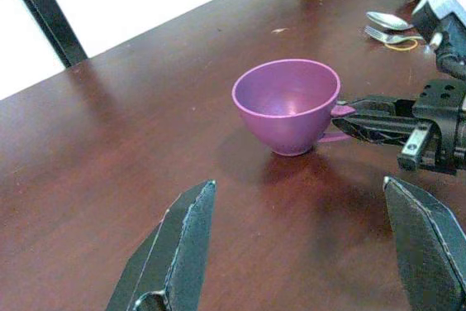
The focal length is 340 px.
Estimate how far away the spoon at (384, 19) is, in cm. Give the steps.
True size ≈ 7.2 cm
Endpoints: (366, 13), (410, 28)
Size in pixels = √((410 - 366)² + (28 - 13)²) = 46 px
Distance = focal length × true size / size in pixels = 340 × 7.2 / 46 = 53.2 cm
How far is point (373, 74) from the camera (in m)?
0.437
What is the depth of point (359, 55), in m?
0.482
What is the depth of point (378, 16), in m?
0.528
